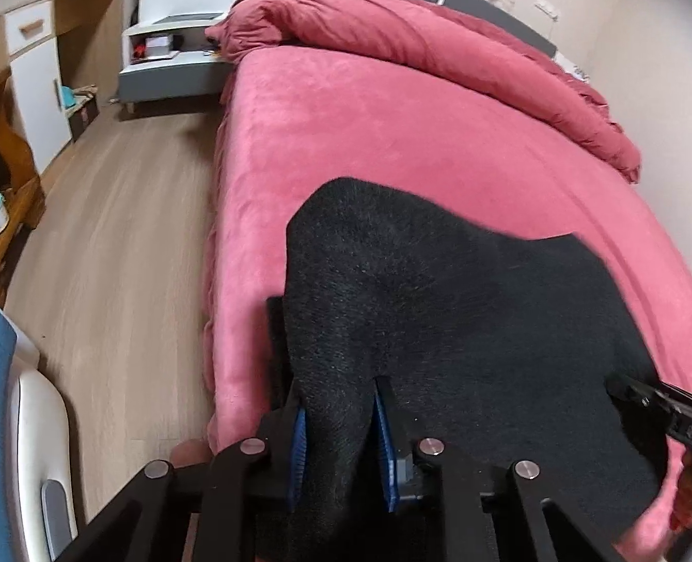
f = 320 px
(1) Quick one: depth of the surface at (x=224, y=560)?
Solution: 3.5 centimetres.
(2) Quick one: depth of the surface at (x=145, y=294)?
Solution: 64.8 centimetres.
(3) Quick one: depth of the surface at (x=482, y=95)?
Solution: 70.1 centimetres.
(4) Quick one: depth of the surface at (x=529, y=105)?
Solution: 72.8 centimetres.
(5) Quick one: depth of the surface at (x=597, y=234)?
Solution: 40.6 centimetres.
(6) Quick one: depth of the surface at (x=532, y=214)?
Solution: 35.3 centimetres.
